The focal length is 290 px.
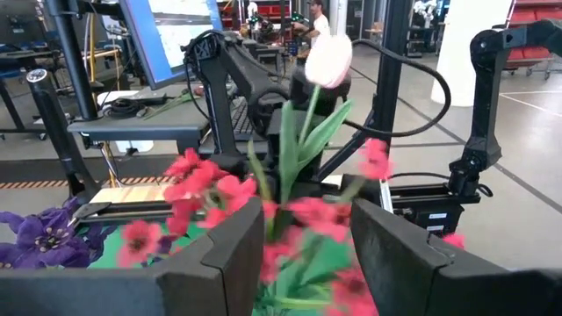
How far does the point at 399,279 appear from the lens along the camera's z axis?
0.07 m

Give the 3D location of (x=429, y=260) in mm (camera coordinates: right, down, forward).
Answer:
(31, 21, 61)

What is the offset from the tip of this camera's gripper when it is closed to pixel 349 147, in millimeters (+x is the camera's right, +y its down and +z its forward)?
(138, -50, 534)

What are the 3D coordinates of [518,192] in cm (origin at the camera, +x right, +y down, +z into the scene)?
(192.6, 26.2, 230.7)

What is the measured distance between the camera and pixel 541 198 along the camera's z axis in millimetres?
2228

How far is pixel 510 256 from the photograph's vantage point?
68.30 inches

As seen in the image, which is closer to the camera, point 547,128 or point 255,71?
point 255,71

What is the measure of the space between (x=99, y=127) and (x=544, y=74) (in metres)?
7.30

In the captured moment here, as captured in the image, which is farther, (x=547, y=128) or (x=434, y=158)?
(x=547, y=128)

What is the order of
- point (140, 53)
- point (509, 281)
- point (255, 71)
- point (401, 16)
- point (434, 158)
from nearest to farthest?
point (509, 281) < point (255, 71) < point (401, 16) < point (140, 53) < point (434, 158)

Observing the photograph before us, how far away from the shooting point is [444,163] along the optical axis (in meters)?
2.72

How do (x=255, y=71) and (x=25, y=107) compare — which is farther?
(x=25, y=107)

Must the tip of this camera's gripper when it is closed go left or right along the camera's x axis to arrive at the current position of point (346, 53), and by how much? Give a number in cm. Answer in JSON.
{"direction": "right", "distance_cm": 5.4}

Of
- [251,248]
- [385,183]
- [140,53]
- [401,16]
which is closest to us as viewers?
[251,248]

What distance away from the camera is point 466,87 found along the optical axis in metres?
3.77

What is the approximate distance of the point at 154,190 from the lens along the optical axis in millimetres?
814

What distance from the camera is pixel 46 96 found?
76.22 inches

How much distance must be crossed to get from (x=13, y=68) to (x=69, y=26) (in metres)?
3.50

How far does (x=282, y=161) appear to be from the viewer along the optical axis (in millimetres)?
286

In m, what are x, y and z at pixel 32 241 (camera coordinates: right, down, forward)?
(-0.132, 0.043, 0.148)

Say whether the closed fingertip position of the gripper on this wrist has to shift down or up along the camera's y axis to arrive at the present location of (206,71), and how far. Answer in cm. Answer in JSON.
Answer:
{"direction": "up", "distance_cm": 18.7}

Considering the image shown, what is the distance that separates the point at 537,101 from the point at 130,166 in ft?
18.39

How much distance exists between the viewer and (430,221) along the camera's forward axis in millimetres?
737

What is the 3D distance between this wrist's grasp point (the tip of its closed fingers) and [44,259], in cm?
14.0

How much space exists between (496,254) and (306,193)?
2.04m

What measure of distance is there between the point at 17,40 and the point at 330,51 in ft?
14.33

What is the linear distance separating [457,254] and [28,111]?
16.390ft
